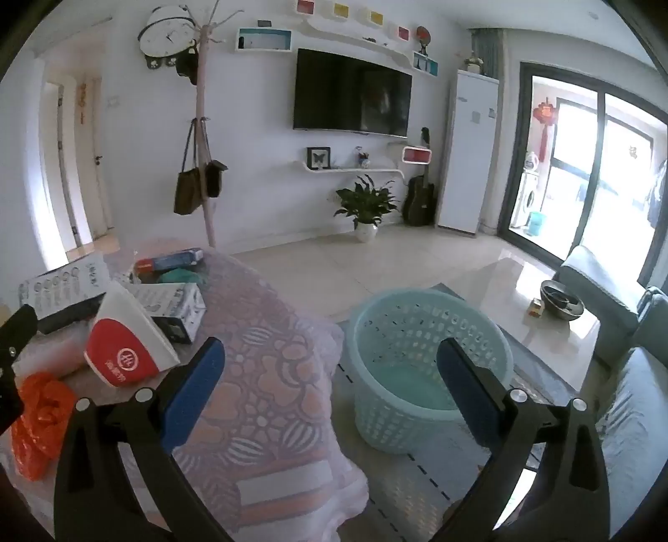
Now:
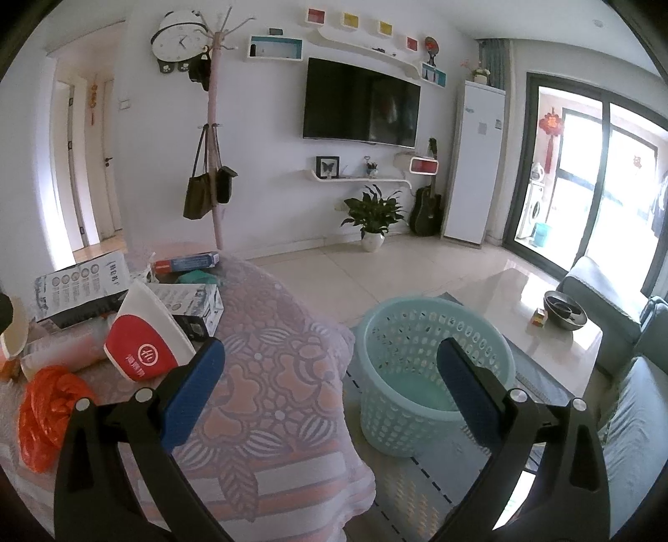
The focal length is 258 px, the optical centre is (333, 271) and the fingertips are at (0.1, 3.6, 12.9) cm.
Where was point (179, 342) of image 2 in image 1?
[158, 346]
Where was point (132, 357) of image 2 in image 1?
[112, 362]
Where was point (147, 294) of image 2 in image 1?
[124, 296]
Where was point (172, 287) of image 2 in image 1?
[152, 288]
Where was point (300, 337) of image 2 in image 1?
[284, 336]
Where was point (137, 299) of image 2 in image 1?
[115, 302]
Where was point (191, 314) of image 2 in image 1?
[169, 316]
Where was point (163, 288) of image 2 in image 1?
[144, 289]
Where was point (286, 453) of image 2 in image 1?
[269, 461]
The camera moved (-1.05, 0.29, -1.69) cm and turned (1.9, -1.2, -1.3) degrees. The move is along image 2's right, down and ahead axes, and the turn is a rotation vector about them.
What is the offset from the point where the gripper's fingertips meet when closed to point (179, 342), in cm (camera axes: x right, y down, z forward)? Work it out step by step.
Same point in image 1: (158, 346)
Lens distortion: too large to triangulate
Estimated depth: about 20.0 cm
Right of the camera: about -14.3 cm
Down from the camera: about 6.6 cm
From the fingertips = (right, down, depth) - fingertips = (-14.3, 6.6, 20.0) - (0.1, 3.6, 12.9) = (-14.4, 3.0, 7.1) cm
Would closing now pinch that exact spot? no
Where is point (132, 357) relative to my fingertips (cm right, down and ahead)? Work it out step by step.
Same point in image 1: (112, 362)
Lens distortion: too large to triangulate
Estimated depth: about 16.7 cm
Right of the camera: about -17.9 cm
Down from the camera: about 7.6 cm
From the fingertips = (right, down, depth) - fingertips = (-17.9, 7.6, 16.7) - (0.1, 3.6, 12.9) = (-18.0, 4.0, 3.8) cm
Would closing now pinch that exact spot? no
